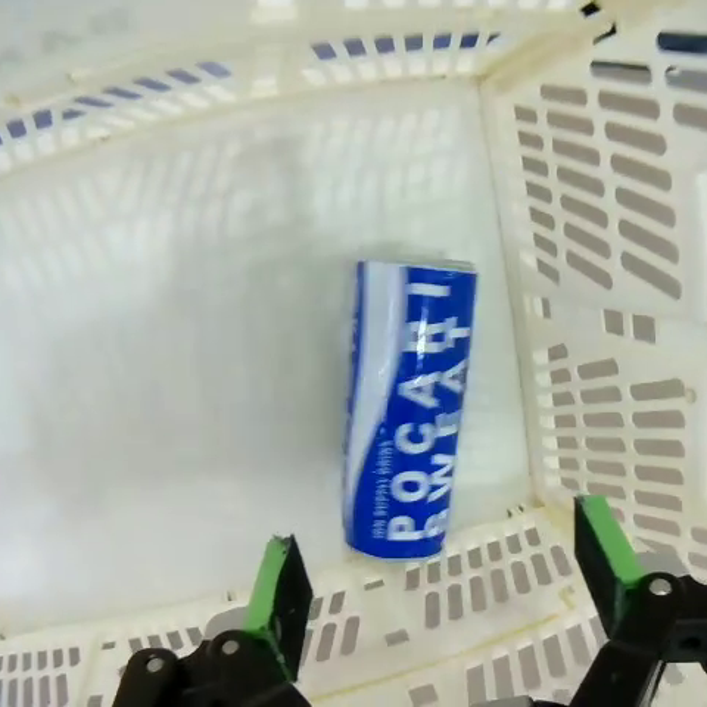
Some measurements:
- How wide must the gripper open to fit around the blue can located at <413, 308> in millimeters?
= 47
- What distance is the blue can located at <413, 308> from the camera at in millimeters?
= 206
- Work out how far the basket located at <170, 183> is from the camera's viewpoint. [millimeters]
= 209
